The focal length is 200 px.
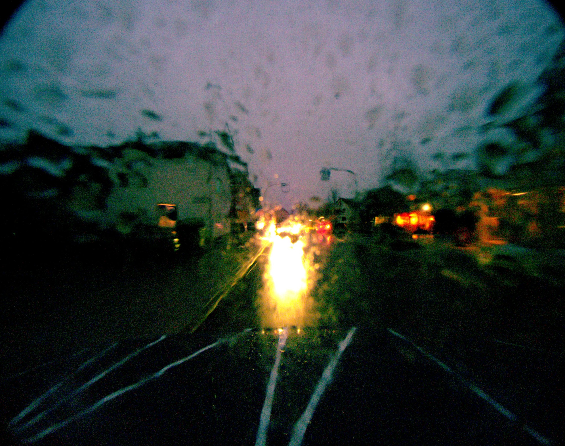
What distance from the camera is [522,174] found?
356 inches

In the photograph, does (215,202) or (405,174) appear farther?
(215,202)

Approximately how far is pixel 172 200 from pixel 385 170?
1476 centimetres

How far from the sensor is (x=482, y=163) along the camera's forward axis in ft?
34.9

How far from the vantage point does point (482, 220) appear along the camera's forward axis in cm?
1073

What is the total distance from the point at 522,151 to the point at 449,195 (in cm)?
3368

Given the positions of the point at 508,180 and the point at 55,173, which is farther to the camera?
the point at 55,173

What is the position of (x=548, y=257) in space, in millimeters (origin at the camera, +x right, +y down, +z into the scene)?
(5723, 755, 4265)

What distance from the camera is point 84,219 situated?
47.6 ft

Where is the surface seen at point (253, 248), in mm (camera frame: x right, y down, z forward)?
(-1929, 1673, 13377)

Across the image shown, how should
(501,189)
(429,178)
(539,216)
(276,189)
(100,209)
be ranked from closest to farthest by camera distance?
1. (539,216)
2. (501,189)
3. (100,209)
4. (276,189)
5. (429,178)

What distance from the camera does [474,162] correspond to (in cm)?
1060

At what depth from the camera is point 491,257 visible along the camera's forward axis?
539 cm

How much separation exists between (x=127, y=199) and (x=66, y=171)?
5495mm

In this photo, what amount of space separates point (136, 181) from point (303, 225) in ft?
122

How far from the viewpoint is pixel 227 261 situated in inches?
352

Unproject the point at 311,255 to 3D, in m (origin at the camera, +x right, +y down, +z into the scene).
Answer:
(1.38, 1.59, 9.75)

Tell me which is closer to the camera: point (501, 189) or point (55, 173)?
point (501, 189)

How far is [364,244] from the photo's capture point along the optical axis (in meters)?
14.2

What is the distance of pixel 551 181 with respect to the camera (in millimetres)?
8142

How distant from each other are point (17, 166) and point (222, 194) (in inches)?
445

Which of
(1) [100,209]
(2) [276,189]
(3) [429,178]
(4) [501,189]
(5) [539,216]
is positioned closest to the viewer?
(5) [539,216]

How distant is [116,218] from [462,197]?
50206 millimetres
